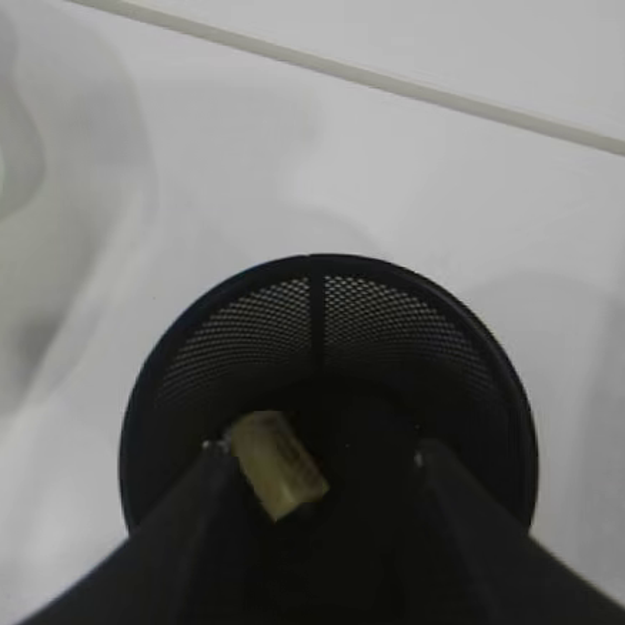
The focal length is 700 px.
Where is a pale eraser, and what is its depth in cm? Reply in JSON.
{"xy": [278, 461], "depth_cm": 22.0}
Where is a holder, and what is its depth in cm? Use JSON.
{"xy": [323, 277], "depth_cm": 15.8}
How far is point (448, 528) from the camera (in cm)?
8.8
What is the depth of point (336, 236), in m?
0.26
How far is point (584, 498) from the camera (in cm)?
22.7
